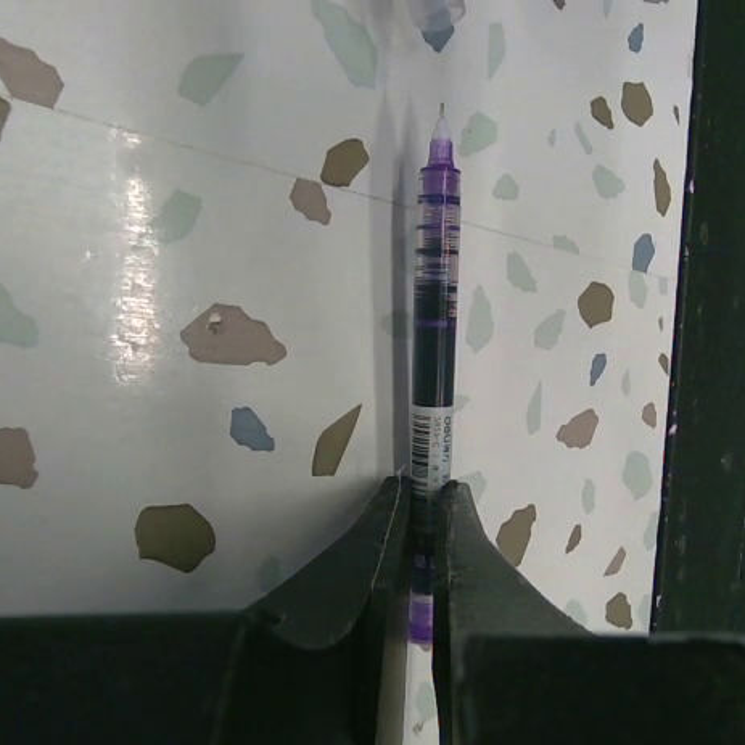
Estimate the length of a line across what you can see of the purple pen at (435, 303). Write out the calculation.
Real span ≈ 13.1 cm
Edges: (425, 644), (441, 105)
Apparent span = sqrt((441 - 425)^2 + (644 - 105)^2) = 539 px
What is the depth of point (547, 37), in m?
0.179
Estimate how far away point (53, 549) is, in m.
0.105
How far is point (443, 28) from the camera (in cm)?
15.3
